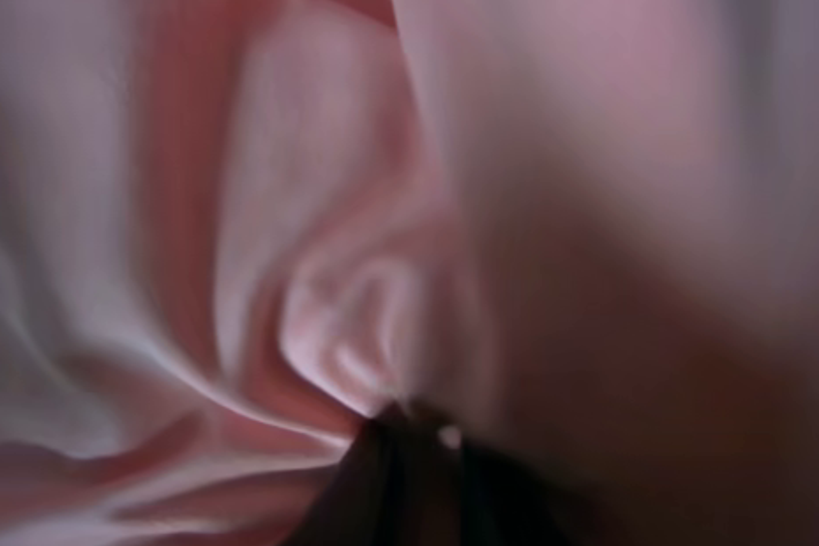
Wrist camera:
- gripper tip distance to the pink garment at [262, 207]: 2 in
